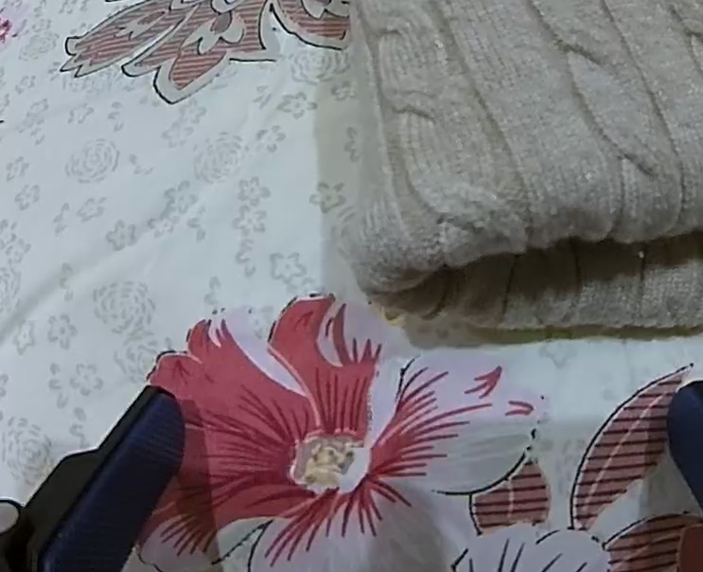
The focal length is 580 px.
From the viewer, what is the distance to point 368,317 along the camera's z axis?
124mm

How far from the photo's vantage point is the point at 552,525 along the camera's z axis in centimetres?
10.4

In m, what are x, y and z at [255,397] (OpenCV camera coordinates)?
(-0.020, 0.023, 0.120)

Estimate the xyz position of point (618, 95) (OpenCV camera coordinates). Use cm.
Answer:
(4.9, -3.5, 9.5)

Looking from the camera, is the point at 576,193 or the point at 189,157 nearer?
the point at 576,193

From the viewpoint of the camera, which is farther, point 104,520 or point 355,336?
point 355,336

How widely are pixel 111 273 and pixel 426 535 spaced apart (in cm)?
9.3

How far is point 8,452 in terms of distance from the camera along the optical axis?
0.393 feet

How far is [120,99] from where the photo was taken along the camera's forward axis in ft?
0.508

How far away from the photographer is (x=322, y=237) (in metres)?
0.132

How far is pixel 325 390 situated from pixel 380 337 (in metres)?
0.016

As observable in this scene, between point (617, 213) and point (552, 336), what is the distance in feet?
0.110

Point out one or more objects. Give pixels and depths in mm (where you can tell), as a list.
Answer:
- floral bedsheet (52, 182): 147 mm
- beige cable-knit sweater (697, 41)

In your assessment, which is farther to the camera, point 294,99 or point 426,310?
point 294,99

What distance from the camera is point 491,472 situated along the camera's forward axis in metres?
0.110

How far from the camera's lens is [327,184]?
5.40 inches

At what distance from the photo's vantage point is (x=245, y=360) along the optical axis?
0.123m

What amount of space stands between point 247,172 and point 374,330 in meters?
0.051
